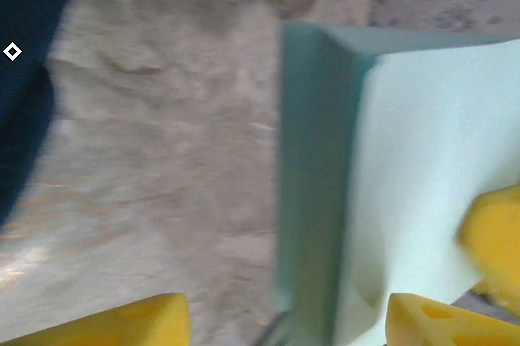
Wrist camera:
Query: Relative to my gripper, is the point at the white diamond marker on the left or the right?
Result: Left.
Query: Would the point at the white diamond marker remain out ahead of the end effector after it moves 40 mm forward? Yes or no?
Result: Yes.
